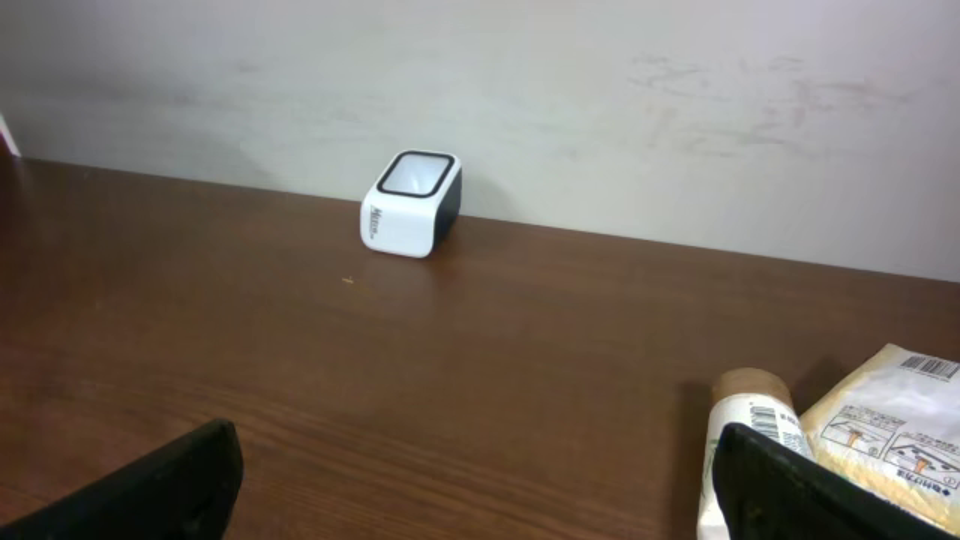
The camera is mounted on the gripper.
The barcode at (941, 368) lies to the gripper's right.
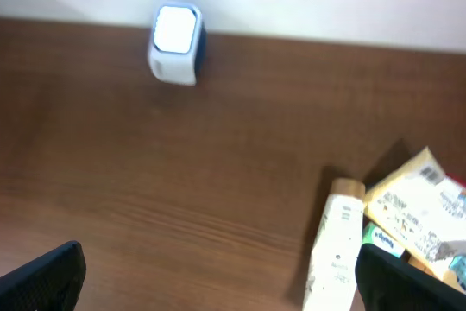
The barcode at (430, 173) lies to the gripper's right.
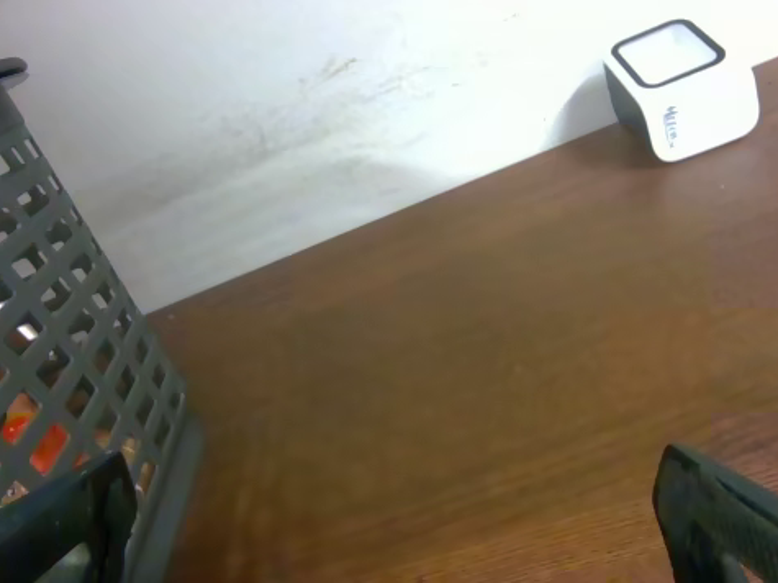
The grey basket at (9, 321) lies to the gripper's left.
